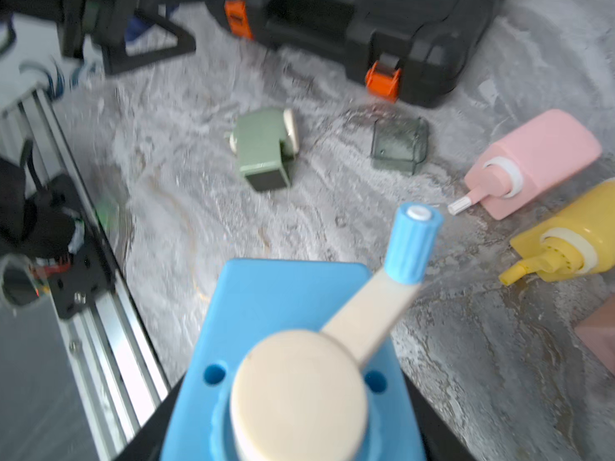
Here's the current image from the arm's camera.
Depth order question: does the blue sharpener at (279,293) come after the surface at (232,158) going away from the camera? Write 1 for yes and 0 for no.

0

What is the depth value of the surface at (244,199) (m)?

Approximately 0.343 metres

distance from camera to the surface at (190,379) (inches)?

Approximately 2.6 inches

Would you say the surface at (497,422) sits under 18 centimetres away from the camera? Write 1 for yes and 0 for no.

0

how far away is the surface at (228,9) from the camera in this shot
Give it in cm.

Approximately 38.5 centimetres

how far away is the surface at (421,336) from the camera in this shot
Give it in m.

Approximately 0.280 metres

